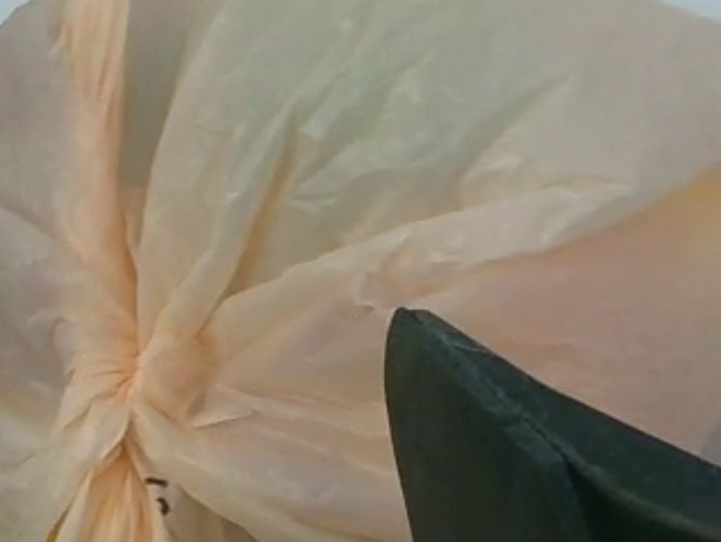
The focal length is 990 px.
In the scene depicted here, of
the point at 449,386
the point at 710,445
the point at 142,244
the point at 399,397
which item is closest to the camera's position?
the point at 449,386

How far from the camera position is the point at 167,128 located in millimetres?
248

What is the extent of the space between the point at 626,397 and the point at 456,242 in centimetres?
5.4

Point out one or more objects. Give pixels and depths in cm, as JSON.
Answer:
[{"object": "knot", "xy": [146, 386], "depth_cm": 24.0}]

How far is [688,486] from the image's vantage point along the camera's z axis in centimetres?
8.8

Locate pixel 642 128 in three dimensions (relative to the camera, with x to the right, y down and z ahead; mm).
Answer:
(59, -31, 222)

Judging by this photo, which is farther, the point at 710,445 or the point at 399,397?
the point at 710,445

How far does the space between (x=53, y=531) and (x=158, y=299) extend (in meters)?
0.064

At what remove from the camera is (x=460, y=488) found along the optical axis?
116 millimetres

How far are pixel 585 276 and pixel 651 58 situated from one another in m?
0.051

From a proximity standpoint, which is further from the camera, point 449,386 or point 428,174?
point 428,174

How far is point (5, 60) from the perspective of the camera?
0.266 meters

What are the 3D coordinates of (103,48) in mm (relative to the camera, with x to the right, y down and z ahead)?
(-71, -61, 262)

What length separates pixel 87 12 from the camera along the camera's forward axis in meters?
0.264

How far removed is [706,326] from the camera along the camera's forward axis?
0.242 metres

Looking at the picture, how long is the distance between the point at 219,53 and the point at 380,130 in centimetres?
5.1

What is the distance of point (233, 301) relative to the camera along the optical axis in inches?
9.45

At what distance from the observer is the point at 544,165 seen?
0.219m
